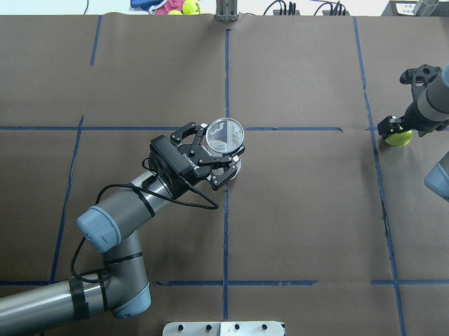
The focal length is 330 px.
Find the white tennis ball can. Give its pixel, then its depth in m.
(224, 135), 0.742 m
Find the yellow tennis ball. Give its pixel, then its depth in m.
(400, 139), 0.834 m
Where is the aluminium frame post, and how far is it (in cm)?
(226, 10), 99.0 cm
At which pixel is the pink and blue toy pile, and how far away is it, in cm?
(154, 7), 116.3 cm
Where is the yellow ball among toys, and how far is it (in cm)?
(190, 7), 111.3 cm
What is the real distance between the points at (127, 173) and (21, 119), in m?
0.344
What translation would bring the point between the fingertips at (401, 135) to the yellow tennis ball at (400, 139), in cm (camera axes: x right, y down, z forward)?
-1.0, 1.3, -1.5
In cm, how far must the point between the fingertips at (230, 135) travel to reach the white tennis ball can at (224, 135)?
6.7
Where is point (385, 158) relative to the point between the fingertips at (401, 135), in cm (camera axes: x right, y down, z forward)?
-3.2, 6.0, 1.8
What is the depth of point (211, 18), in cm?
102.6
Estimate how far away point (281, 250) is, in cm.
78.6
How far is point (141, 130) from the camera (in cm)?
89.6
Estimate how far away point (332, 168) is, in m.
0.859
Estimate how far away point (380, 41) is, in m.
1.010
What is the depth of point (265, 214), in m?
0.813
